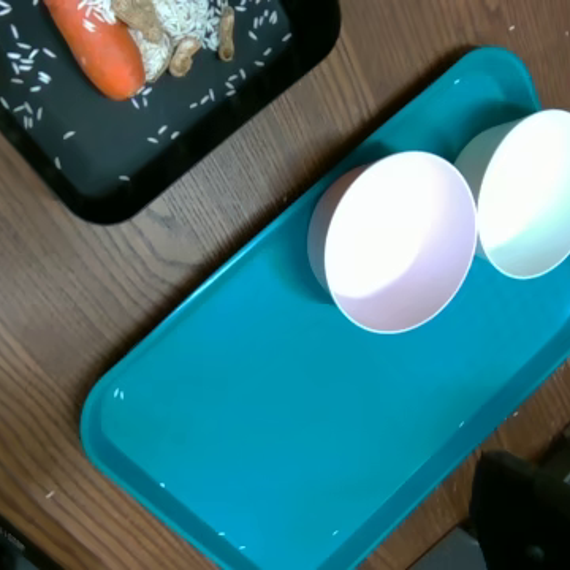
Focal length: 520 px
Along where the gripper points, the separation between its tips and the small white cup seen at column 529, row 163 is 31.9cm.
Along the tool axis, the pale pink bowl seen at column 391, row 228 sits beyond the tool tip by 27.9cm.
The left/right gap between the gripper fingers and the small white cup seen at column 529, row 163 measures 22.8cm right.
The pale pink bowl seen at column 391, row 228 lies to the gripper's right.
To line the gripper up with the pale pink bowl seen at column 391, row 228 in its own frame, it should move 11.7cm right and 5.3cm down.
